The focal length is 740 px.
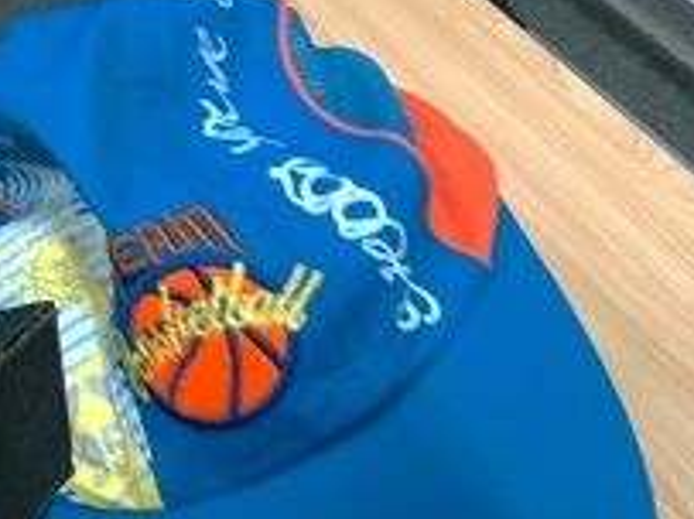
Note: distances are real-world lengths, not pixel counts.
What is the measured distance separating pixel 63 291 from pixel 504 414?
100 millimetres

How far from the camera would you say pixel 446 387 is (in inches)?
6.29

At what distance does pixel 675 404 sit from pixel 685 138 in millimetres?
1119

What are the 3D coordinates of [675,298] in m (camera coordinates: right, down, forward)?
(0.204, 0.025, 0.463)

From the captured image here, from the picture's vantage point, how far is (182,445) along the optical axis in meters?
0.15

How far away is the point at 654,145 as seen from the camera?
0.54 m

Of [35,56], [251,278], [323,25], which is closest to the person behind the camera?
[251,278]

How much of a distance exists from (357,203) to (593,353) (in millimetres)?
69

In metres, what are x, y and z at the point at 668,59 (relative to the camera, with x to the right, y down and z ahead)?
(0.648, -0.402, 1.515)

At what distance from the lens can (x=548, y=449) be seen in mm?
160

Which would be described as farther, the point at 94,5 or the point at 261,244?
the point at 94,5

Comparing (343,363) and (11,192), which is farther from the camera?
(11,192)

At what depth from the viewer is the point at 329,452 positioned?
15.0 cm

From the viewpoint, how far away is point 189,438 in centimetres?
14.6

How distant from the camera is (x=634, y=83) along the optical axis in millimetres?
1473

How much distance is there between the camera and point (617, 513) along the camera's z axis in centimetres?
15.6

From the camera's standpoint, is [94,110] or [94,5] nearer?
[94,110]

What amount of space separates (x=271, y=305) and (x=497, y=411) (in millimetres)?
56

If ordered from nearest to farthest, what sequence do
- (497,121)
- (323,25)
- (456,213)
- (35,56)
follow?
(35,56) → (456,213) → (497,121) → (323,25)

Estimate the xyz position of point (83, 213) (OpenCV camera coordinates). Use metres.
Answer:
(-0.058, -0.010, 0.162)

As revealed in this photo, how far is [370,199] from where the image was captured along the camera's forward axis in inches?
6.19

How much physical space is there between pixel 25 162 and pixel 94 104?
3.0 cm

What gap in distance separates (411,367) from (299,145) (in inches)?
2.38
